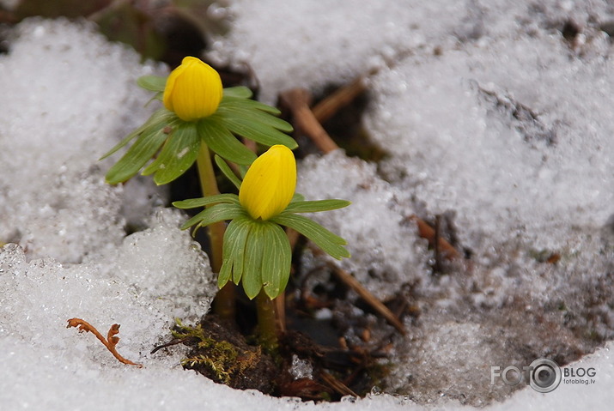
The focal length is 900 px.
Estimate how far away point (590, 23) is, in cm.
29.8
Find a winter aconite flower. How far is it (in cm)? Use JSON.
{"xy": [196, 125], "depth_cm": 23.0}
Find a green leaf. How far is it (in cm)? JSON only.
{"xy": [256, 131], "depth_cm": 23.0}
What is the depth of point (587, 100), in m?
0.280
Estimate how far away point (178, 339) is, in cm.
22.6
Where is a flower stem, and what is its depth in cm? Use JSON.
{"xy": [215, 234], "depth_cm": 24.1}
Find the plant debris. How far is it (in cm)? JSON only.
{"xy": [105, 341], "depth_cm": 21.3}
